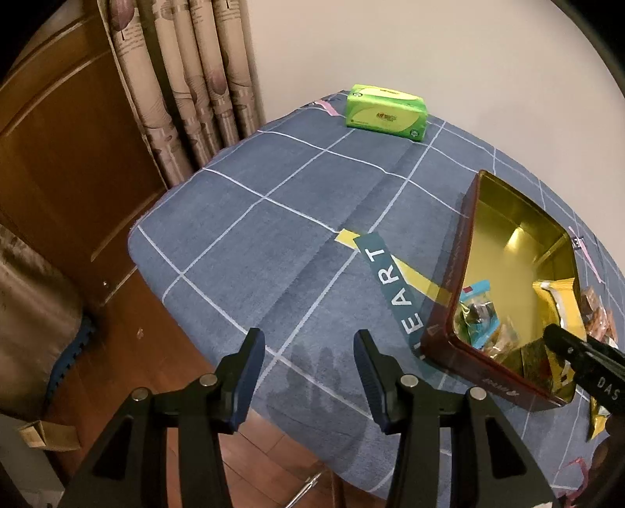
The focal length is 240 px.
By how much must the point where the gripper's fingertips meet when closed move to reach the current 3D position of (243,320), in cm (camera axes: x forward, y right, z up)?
(6.0, -5.3, -0.7)

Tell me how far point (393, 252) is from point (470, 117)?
0.429 metres

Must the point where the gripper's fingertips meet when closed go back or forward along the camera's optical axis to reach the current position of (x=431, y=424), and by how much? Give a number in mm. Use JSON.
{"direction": "back", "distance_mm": 79}

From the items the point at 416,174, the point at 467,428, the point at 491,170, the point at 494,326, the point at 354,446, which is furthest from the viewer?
the point at 491,170

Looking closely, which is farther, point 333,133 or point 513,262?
point 333,133

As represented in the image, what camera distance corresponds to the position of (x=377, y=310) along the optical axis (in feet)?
0.623

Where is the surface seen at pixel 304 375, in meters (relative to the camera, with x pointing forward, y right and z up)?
(0.165, -0.003, -0.077)

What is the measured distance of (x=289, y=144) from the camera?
12.68 inches

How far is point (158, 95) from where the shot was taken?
1.369ft

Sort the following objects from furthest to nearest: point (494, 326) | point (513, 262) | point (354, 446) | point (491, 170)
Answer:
point (491, 170)
point (513, 262)
point (494, 326)
point (354, 446)

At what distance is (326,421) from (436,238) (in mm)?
203

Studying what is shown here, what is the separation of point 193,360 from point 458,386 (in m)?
0.709

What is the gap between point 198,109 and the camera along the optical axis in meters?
0.551

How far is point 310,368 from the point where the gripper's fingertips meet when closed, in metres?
0.053

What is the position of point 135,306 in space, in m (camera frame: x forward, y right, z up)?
(0.730, -0.654, -0.136)

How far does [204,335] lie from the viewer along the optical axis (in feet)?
0.606

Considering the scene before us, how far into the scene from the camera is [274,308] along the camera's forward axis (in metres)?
0.194

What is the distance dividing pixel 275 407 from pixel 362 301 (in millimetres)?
109

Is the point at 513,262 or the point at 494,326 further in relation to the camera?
the point at 513,262

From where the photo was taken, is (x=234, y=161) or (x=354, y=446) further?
(x=234, y=161)

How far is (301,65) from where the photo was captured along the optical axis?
0.491m

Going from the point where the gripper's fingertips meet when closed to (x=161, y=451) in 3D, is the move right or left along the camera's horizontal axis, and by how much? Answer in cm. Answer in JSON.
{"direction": "left", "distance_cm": 4.7}

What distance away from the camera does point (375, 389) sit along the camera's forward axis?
0.077 m

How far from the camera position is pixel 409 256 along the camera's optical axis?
8.50 inches

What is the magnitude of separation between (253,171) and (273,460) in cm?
70.1

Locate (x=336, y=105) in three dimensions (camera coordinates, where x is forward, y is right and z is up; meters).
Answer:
(0.402, 0.058, 0.333)

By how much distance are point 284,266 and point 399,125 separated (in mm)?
303
